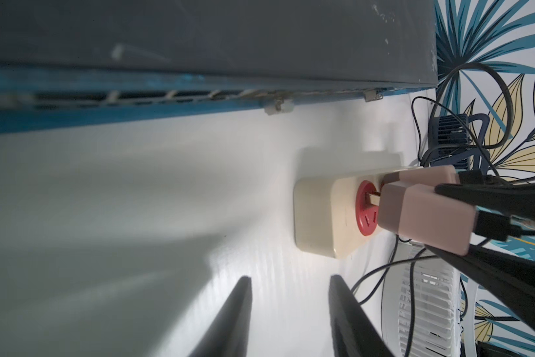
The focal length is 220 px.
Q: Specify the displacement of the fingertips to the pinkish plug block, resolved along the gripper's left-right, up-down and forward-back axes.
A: About 7 centimetres right, 1 centimetre up and 3 centimetres forward.
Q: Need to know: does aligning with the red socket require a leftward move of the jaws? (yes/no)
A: No
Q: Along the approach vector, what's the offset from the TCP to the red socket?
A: 6 centimetres.
